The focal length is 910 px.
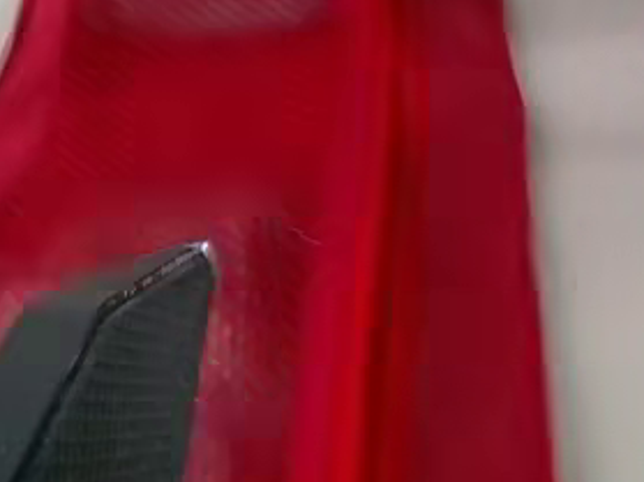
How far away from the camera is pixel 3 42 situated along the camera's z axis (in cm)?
34.1

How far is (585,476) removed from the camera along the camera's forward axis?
18.6cm

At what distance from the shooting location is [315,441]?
0.19 metres

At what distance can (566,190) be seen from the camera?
0.788 ft

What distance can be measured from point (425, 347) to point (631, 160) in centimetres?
8.3

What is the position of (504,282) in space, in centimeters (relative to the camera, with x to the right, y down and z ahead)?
(4.5, 1.0, 22.1)

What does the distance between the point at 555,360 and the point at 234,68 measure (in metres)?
0.14

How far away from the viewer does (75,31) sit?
31.0 centimetres

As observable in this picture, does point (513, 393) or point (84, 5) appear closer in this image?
point (513, 393)

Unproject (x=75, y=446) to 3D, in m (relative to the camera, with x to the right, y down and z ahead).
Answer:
(-0.018, 0.015, 0.069)

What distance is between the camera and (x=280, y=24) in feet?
0.96

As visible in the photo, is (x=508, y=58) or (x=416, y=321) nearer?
(x=416, y=321)

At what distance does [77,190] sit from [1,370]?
199 millimetres

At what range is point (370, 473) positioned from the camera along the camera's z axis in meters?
0.19

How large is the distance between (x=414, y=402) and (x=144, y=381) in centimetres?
12.7

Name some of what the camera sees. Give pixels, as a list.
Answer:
- pouch (268, 319)

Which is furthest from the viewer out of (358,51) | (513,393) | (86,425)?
(358,51)

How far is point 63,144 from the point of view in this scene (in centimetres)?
28.1
